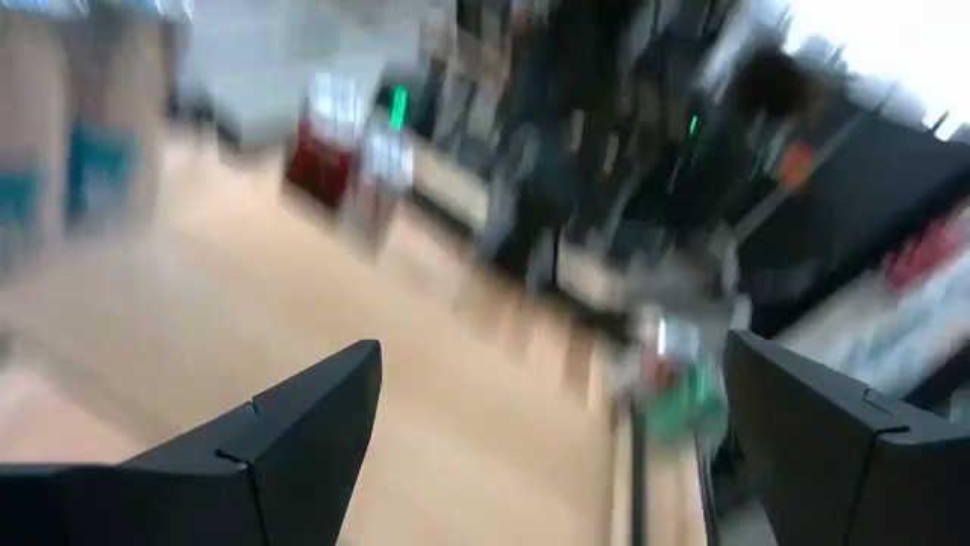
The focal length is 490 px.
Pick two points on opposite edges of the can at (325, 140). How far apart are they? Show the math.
Physical size ≈ 6.6 cm
Opposite edges: (297, 133), (357, 148)
Apparent size = √((357 - 297)² + (148 - 133)²) = 62 px
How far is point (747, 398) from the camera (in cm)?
9.5
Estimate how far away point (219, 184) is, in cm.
35.1
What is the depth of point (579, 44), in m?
0.313
